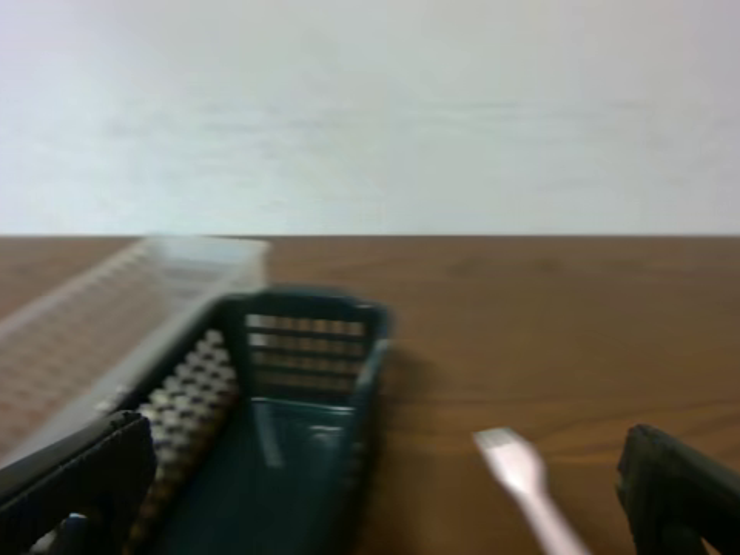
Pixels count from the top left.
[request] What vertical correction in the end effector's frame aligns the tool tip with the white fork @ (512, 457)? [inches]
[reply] 6.2 in down
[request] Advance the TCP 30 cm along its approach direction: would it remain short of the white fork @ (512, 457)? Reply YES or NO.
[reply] NO
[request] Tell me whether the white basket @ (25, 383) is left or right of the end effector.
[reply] left
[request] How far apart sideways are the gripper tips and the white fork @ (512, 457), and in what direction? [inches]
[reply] 3.1 in to the right
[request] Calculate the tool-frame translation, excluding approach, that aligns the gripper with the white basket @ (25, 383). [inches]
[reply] 9.7 in to the left, then 5.4 in down
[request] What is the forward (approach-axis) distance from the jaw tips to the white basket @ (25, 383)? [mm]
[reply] about 206 mm
